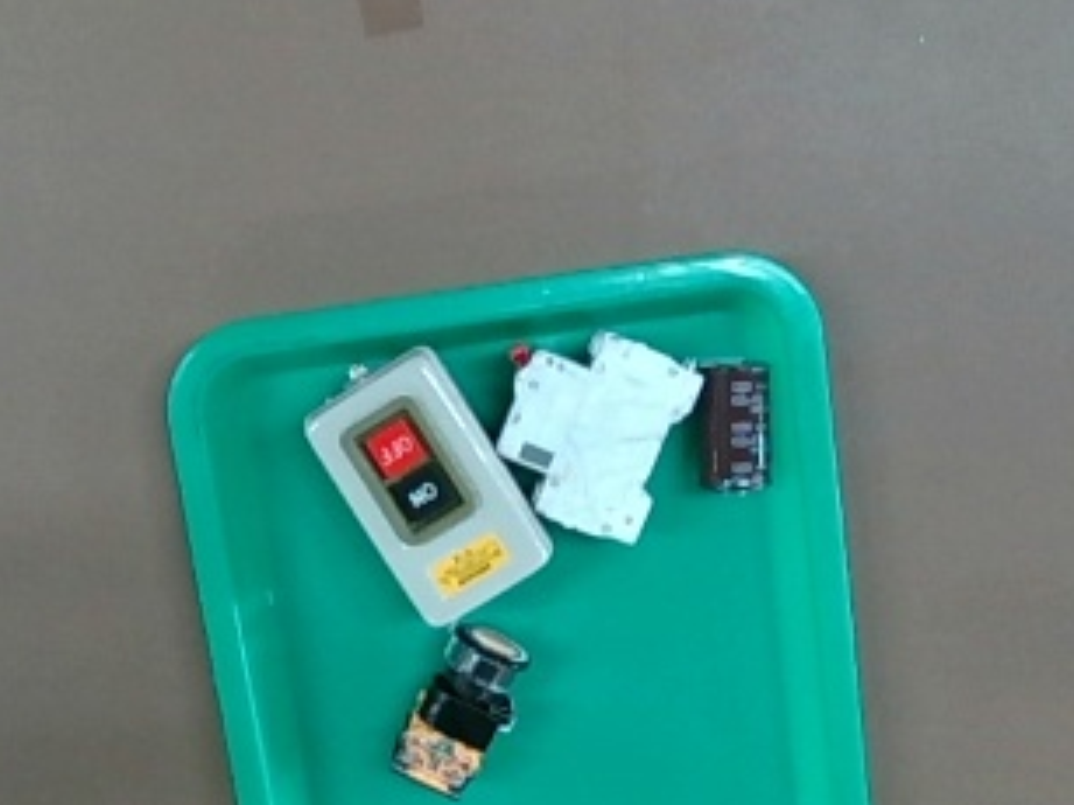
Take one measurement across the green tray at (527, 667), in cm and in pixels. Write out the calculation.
True size ≈ 26.7 cm
Endpoints: (223, 709), (850, 623)
Size in pixels = √((850 − 223)² + (709 − 623)²) = 633 px
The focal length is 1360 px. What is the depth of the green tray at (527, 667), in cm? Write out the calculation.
Depth = focal length × true size / size in pixels = 1360 × 26.7 / 633 = 57.4 cm
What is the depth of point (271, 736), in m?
0.578
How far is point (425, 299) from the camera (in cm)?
55.0
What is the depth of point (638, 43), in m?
0.547
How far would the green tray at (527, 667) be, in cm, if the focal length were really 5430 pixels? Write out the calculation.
Depth = focal length × true size / size in pixels = 5430 × 26.7 / 633 = 229.0 cm
